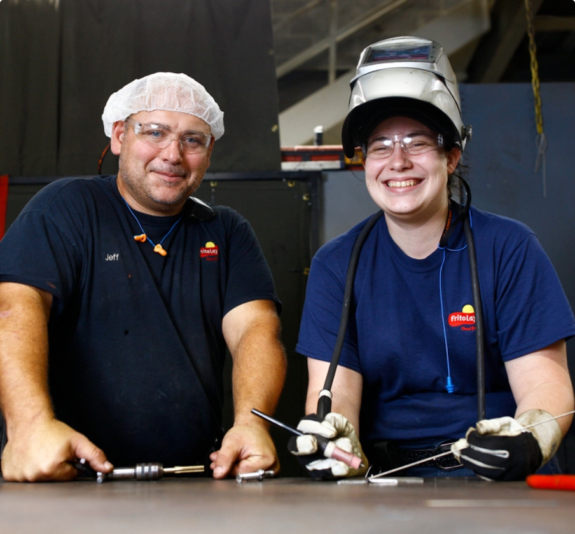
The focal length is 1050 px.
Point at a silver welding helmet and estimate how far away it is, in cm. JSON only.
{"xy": [404, 90], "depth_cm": 171.2}
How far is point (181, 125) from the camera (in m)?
1.956
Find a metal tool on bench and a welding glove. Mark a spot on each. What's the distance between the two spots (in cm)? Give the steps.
Metal tool on bench: at (137, 471), depth ~ 155.1 cm
Welding glove: at (509, 446), depth ~ 147.3 cm
Difference in the image plane ~ 53.8 cm
Depth difference = 155.1 - 147.3 = 7.8 cm
Distance = sqrt(difference in the image plane**2 + depth difference**2) = sqrt(53.8**2 + 7.8**2) = 54.4 cm
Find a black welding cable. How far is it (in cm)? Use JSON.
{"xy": [476, 304], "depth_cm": 166.4}
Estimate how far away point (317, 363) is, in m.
1.769
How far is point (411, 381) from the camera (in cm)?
173.1
